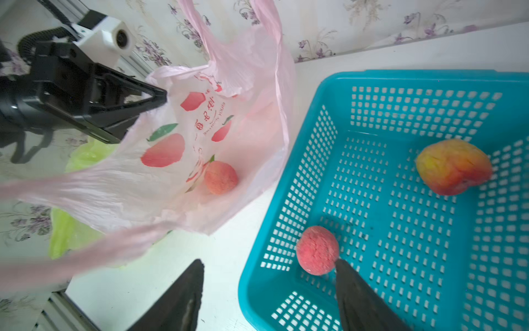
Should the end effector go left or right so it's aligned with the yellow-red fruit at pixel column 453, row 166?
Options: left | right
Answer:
right
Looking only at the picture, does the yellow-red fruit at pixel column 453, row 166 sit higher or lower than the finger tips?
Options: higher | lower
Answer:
higher
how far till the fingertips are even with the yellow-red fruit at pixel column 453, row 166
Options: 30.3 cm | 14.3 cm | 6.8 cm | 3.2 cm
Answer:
14.3 cm
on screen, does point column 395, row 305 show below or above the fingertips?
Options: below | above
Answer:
below
